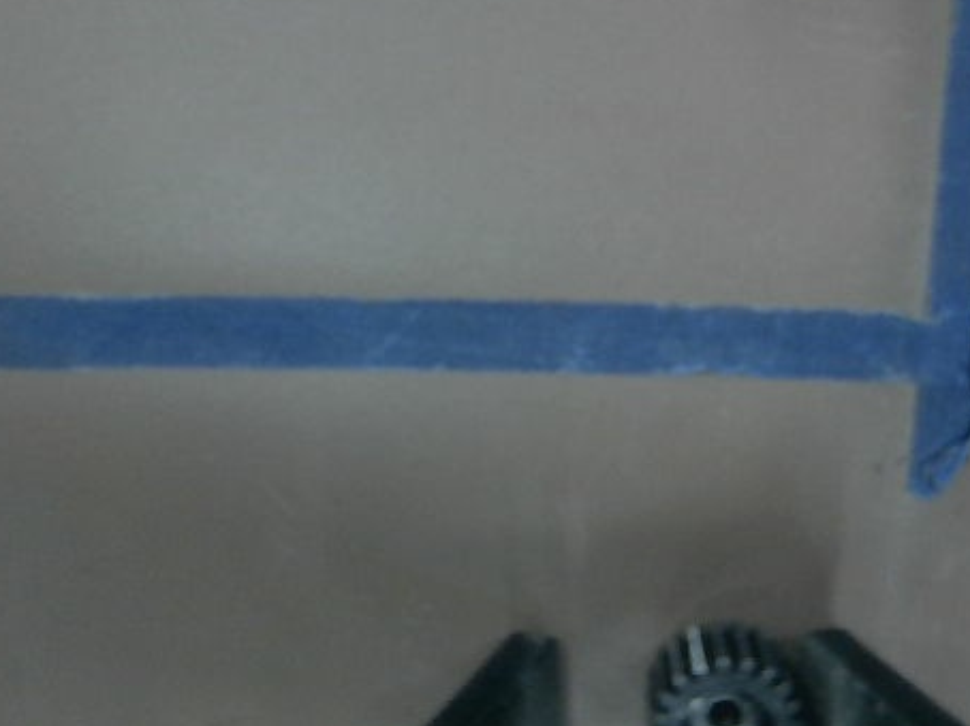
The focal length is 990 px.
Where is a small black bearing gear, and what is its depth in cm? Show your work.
Position in the image: (725, 705)
Edges: (649, 716), (798, 698)
Apparent size = √((798 - 649)² + (716 - 698)²) = 150 px
True size ≈ 2.1 cm
Depth = focal length · true size / apparent size = 990 · 2.1 / 150 = 13.9 cm
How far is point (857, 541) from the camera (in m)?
0.143
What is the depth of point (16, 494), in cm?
13.9
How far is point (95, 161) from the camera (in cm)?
13.1
